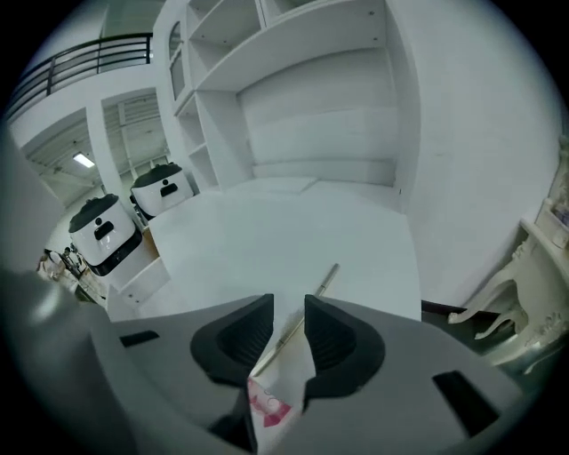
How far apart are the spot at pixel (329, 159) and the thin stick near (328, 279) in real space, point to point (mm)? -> ~492 millimeters
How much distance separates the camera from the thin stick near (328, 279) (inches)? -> ~6.4 inches
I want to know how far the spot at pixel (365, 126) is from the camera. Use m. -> ~0.358 meters
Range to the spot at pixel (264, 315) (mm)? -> ~91 millimeters
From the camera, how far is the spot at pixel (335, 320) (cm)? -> ~6.8 centimeters
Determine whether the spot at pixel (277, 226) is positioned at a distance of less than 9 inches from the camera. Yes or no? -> no
